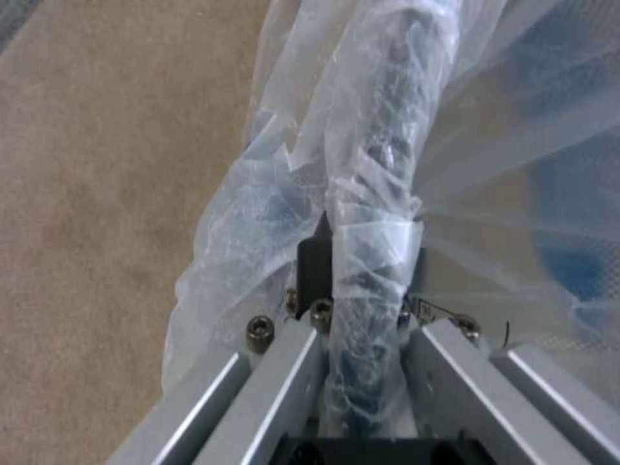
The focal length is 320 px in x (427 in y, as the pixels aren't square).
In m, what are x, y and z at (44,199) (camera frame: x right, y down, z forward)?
(-0.384, -0.036, 0.446)

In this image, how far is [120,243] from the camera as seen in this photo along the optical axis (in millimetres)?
453

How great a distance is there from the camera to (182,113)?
504 mm

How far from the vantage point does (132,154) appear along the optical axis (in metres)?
0.477

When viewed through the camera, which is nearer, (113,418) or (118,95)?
(113,418)

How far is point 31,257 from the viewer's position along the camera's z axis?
433 millimetres

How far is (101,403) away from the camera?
41.8cm

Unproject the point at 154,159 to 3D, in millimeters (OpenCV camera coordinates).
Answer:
(-241, -86, 482)

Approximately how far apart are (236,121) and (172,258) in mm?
197

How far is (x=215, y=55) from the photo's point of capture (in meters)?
0.533

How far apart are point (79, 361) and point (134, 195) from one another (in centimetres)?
18.9

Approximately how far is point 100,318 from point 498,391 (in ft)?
1.636

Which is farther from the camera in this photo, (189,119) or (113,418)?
(189,119)

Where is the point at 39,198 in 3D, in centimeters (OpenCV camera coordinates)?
(-39.1, -3.7, 44.6)

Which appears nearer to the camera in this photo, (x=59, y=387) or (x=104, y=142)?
(x=59, y=387)

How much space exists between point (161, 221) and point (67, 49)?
25.8 cm

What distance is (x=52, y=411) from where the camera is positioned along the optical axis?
1.342 feet

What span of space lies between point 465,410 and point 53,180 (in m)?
0.566

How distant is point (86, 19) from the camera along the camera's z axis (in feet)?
1.636

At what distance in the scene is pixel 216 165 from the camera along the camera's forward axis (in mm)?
502

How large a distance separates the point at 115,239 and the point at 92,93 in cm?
18.0
